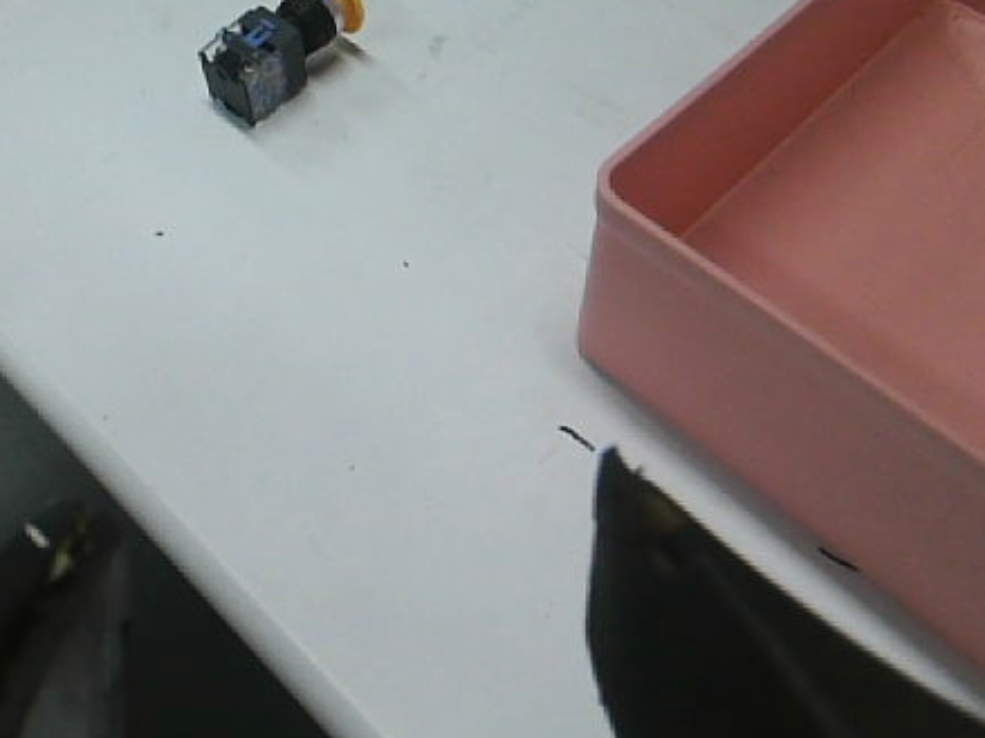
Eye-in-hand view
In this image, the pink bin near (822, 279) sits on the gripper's right.
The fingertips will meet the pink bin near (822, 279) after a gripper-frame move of 196 mm right, 92 mm down and 328 mm forward.
